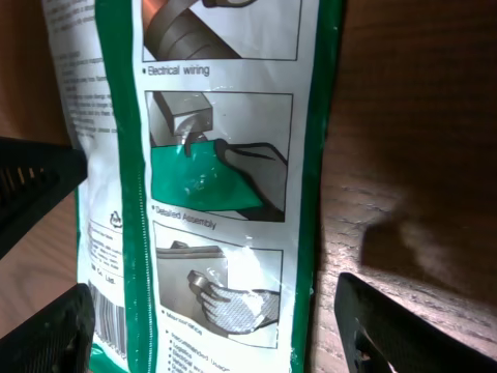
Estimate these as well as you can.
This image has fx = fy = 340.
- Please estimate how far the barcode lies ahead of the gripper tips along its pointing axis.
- 5.0 cm
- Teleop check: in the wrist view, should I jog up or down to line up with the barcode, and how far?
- Down 7.1 cm
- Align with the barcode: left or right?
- Left
